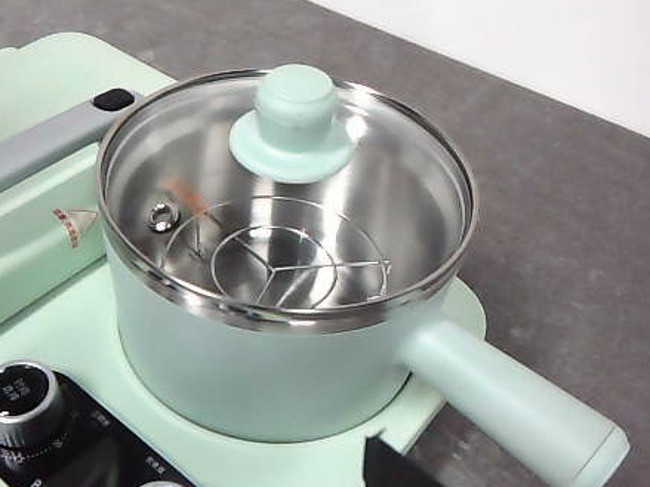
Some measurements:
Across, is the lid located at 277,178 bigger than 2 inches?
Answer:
yes
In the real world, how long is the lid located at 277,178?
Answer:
6.1 inches
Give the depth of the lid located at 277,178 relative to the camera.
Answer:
10.0 inches
